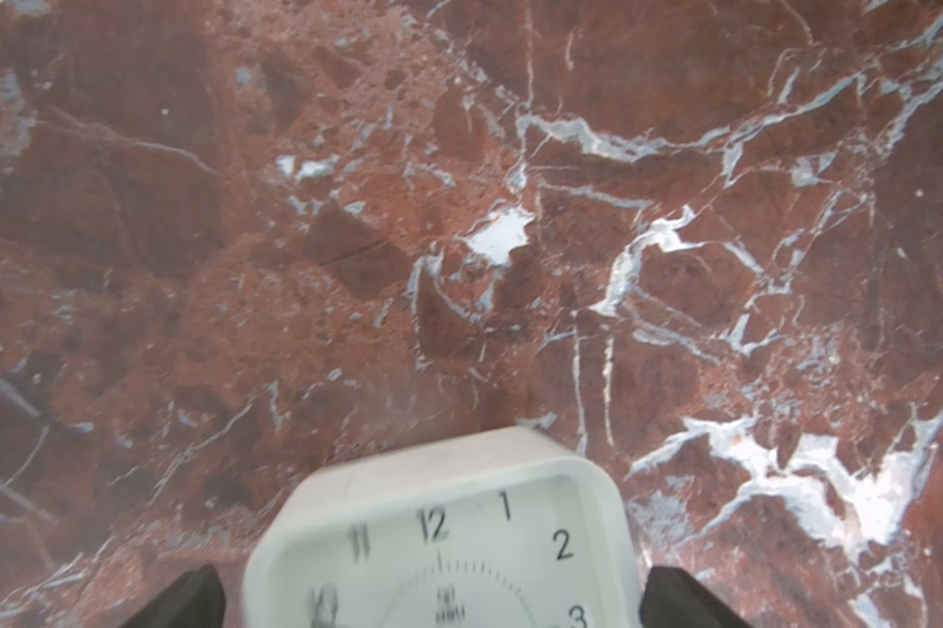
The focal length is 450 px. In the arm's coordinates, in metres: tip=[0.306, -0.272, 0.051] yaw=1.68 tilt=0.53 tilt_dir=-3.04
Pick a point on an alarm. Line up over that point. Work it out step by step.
Alarm: pixel (443, 586)
Where the gripper would land: (431, 577)
Error right in the image ≈ 0.003 m
Error up in the image ≈ -0.002 m
Image right, in the arm's axes = (cos(yaw), sin(yaw)) = (cos(1.68), sin(1.68)) = (-0.109, 0.994)
Image up, in the arm's axes = (-sin(yaw), cos(yaw)) = (-0.994, -0.109)
Move = error right * image right + error up * image up = 0.003 * (-0.109, 0.994) + (-0.002) * (-0.994, -0.109) = (0.002, 0.003) m
New position = tip + move = (0.306, -0.272) + (0.002, 0.003) = (0.308, -0.269) m
Length of the move = sqrt(0.002^2 + 0.003^2) = 0.004 m
Lined up before the move (within 0.02 m)? 0.004 < 0.02, so yes
